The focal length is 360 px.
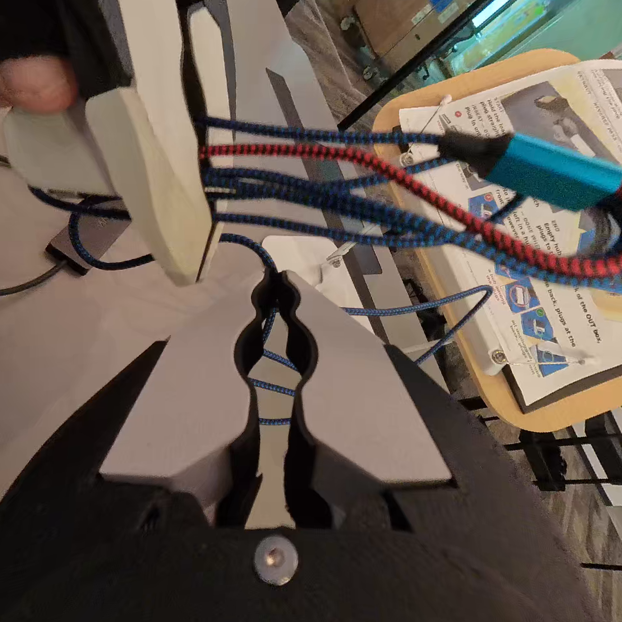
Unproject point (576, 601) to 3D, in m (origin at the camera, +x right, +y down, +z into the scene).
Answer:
(0.035, 0.039, 0.054)

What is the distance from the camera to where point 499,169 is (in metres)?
0.090

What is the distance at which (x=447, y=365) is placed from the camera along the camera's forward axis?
8.226ft

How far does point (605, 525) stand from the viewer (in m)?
3.825

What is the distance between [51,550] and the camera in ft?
0.163

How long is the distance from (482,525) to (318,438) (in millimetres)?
29

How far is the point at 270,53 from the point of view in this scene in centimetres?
64.7

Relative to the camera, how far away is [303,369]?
10.5 cm

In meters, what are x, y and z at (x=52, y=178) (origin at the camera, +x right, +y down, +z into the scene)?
(-0.078, -0.040, 0.101)

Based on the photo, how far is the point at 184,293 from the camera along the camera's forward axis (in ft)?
1.053

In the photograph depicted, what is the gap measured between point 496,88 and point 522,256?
377 millimetres

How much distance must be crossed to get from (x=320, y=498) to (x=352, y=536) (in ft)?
0.943

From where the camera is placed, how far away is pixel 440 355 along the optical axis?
92.48 inches

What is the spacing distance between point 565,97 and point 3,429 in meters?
0.538

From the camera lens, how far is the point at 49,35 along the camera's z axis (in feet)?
0.263

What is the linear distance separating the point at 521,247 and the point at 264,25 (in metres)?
0.794

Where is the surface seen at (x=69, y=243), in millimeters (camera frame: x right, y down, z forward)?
(-178, -49, 248)

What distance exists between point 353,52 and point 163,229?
14.394 feet
